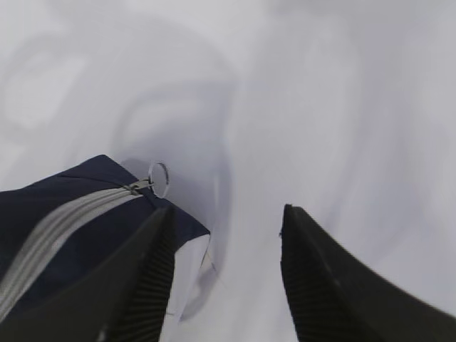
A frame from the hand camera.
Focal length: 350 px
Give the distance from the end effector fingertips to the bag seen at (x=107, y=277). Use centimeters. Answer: 5.1
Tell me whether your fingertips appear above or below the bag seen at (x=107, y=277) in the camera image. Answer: above
